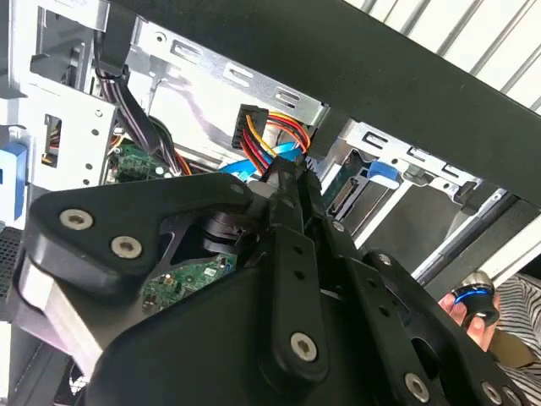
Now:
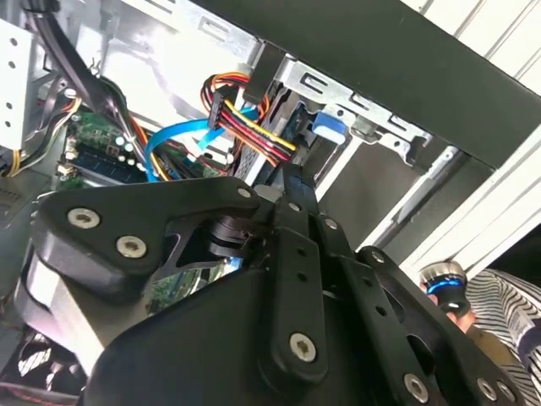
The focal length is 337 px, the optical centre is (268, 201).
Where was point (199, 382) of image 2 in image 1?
on the gripper
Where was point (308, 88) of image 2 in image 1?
[369, 144]
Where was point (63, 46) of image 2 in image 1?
[128, 103]
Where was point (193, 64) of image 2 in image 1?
[229, 95]
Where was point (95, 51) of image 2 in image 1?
[145, 93]
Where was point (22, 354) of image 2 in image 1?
[71, 376]
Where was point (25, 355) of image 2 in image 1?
[74, 377]
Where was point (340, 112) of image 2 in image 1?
[394, 161]
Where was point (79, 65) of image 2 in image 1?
[139, 115]
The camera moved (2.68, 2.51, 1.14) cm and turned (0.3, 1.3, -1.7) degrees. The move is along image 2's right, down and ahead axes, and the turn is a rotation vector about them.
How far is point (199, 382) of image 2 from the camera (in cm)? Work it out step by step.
Match in image 1: it moves with the camera, so can't triangulate
Estimated depth ~ 5.6 cm
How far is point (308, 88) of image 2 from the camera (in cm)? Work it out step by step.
Match in image 1: (369, 144)
Lens distortion: small
With the camera's turn undone = (369, 144) rotated by (-0.3, -1.3, 1.7) degrees = (362, 149)
Shift in y = 149 - 88 = 61 px
Pixels from centre = 149 - 201 = -52 px
Depth = (focal length * move down - pixels from centre * move ahead) / shift = (337 * 2.51 - (-52) * 1.14) / 61 = (845.87 - (-59.28)) / 61 = 905.15 / 61 = 14.8 cm
